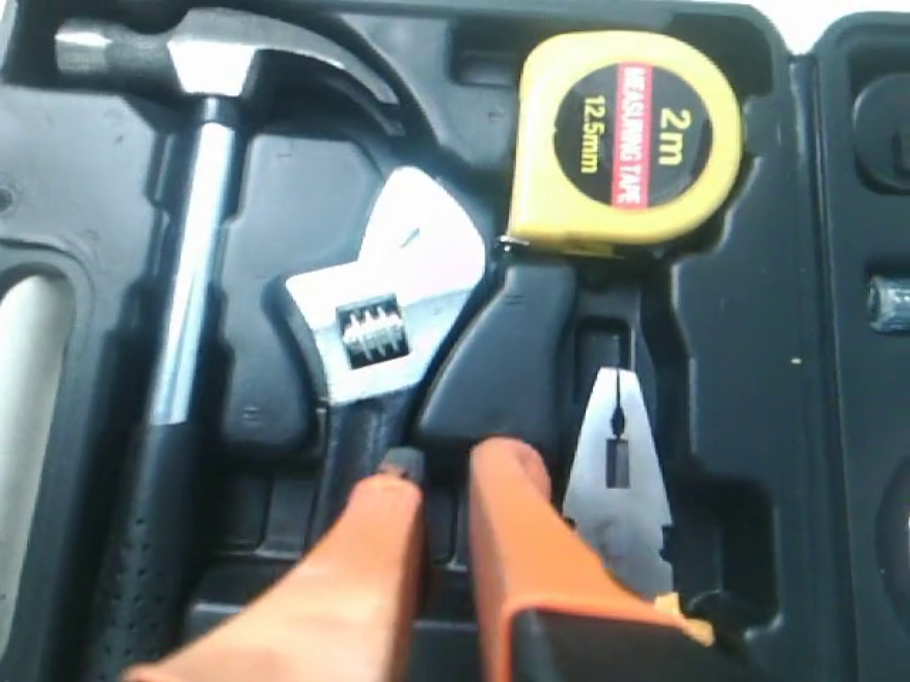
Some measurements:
Q: move needed by the fingertips to reach the tape measure, gripper frame
1: 1.8 inches to the right; 2.0 inches up; 2.9 inches forward
2: 1.8 inches to the left; 2.0 inches up; 2.9 inches forward
3: 1.8 inches to the right; 2.0 inches down; 2.9 inches forward
4: 1.8 inches to the left; 2.0 inches down; 2.9 inches forward
A: 1
Q: What two moves in the plane perpendicular to the gripper's axis would put the TCP in line with the hammer?
1: 2.2 inches to the right; 1.0 inches up
2: 2.2 inches to the left; 1.0 inches down
3: 2.2 inches to the left; 1.0 inches up
4: 2.2 inches to the right; 1.0 inches down
A: 3
Q: I'm trying to aim at the adjustable wrench — tell me the sideways and up/down shift.
A: 0.7 inches to the left; 0.4 inches up
